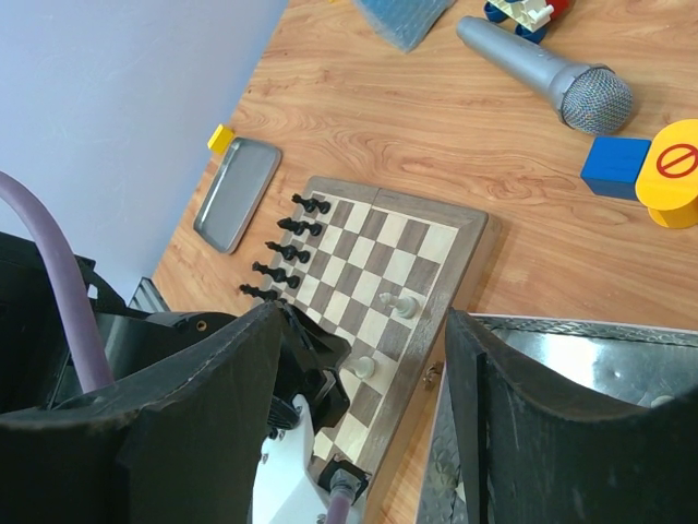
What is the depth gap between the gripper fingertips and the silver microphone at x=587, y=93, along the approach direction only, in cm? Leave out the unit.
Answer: 22.6
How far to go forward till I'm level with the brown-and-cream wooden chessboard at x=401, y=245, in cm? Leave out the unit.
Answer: 21.3
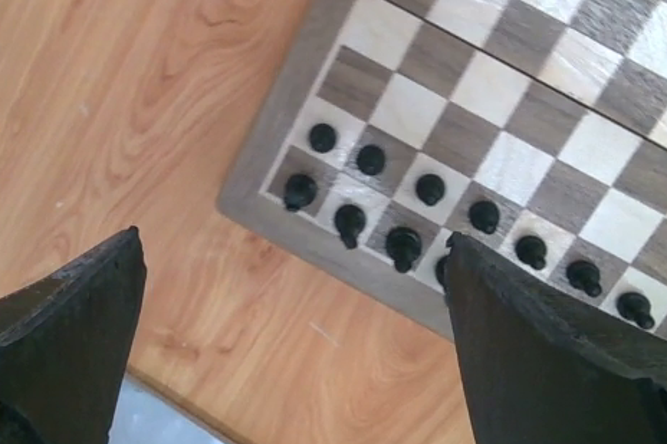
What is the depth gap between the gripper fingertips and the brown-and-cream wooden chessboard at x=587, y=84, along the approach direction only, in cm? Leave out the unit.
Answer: 14.4
